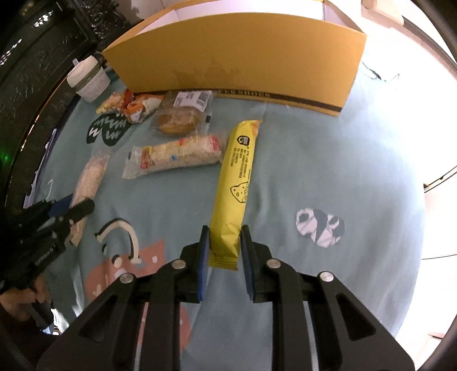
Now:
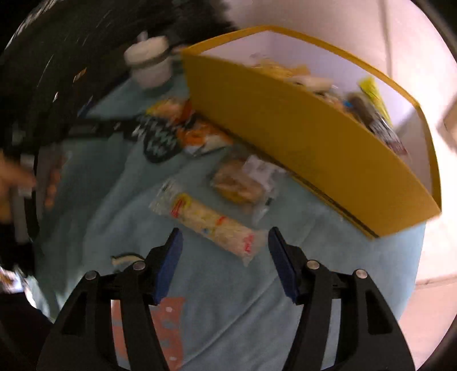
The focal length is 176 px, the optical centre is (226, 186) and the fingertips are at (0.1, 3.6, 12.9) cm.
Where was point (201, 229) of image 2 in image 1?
[169, 158]
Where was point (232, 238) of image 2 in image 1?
[198, 147]
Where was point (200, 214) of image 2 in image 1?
[163, 148]
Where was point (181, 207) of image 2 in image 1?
[147, 155]
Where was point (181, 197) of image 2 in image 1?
[144, 149]
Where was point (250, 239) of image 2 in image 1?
[214, 139]
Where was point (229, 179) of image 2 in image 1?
[166, 117]
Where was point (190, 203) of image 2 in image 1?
[152, 148]
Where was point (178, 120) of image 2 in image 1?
[123, 106]
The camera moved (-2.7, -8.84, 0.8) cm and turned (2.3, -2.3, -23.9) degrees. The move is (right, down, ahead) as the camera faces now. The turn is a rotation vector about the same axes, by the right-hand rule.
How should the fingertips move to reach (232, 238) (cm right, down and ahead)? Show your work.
Match in image 1: (198, 147)
Lens distortion: small
With the camera's turn undone = (198, 147) rotated by (-2.3, 2.3, 23.9) degrees = (222, 148)
Parallax in y = 148 - 238 = -90 px
Pixels from centre = 148 - 186 = -38 px
Depth = (focal length * move down - pixels from centre * move ahead) / parallax = (176 * (-8.84) - (-38) * 0.8) / (-90) = (-1555.84 - (-30.4)) / (-90) = -1525.44 / (-90) = 16.9 cm
Right of the camera: about 0.6 cm
Down from the camera: about 5.2 cm
From the fingertips = (right, down, depth) - fingertips = (0.6, 5.2, 16.9) - (0.1, 3.6, 12.9) = (0.5, 1.6, 4.0) cm
Between the fingers? no
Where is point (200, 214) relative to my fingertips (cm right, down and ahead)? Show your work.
Match in image 1: (163, 148)
Lens distortion: too large to triangulate
Estimated depth: about 17.4 cm
Right of the camera = (x - centre x) * depth / focal length = (200 - 226) * 17.4 / 176 = -2.6 cm
Down from the camera = (y - centre y) * depth / focal length = (214 - 186) * 17.4 / 176 = 2.8 cm
From the fingertips = (right, down, depth) - fingertips = (-2.6, 2.8, 17.4) - (0.1, 3.6, 12.9) = (-2.7, -0.8, 4.5) cm
Between the fingers? no
